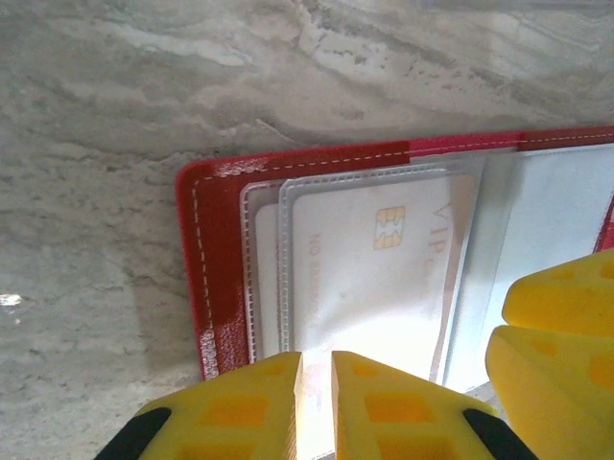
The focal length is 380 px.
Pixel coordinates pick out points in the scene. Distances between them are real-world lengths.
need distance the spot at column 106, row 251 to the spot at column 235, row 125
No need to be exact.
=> 4 centimeters.
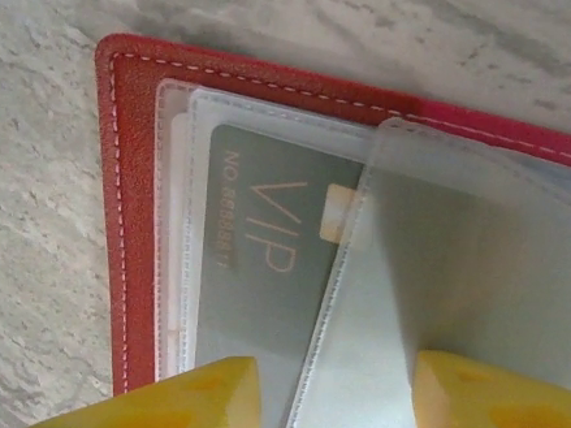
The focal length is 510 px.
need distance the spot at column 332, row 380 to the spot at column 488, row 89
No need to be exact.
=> 7 centimeters.
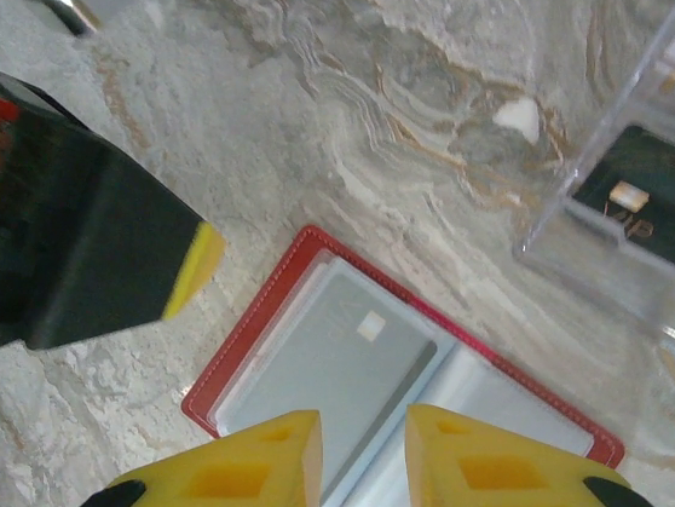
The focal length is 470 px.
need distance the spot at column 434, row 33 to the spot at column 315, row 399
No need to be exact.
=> 18 centimeters.
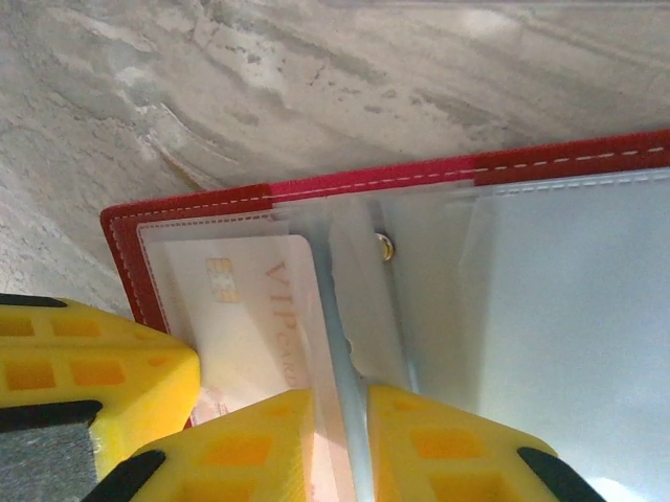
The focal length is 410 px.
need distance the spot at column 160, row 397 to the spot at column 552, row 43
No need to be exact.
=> 10 centimeters.
